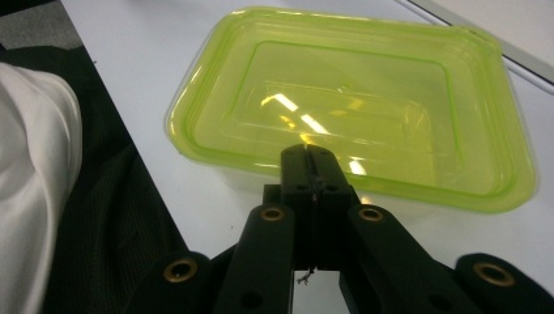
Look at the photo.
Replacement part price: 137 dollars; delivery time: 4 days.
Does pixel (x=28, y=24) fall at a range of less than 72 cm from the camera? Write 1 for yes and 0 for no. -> 0
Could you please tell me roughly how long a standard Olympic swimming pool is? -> A standard Olympic swimming pool is 50 metres long.
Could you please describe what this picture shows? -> A black robotic gripper reaches towards a clear plastic container with a yellow-green lid on a white table, with dark and white fabric at the left.
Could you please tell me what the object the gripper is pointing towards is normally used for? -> Storing food or small items
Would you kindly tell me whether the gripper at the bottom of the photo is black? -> Yes, it is.
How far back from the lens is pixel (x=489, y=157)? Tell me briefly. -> 16.2 cm.
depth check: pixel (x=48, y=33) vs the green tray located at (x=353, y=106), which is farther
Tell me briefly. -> Pixel (x=48, y=33), by depth.
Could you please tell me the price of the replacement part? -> 137 dollars
